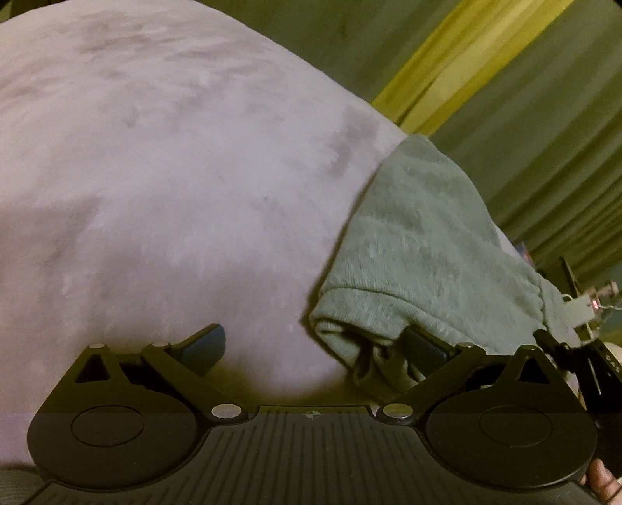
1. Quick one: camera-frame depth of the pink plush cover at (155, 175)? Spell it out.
Eighteen centimetres.
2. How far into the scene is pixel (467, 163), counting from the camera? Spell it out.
One hundred seventeen centimetres.
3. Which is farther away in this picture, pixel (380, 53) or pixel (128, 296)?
Pixel (380, 53).
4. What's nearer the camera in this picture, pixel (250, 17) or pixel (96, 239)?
Pixel (96, 239).
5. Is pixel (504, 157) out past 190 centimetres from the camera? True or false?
False.
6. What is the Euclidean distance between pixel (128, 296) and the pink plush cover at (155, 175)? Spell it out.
Nine centimetres.
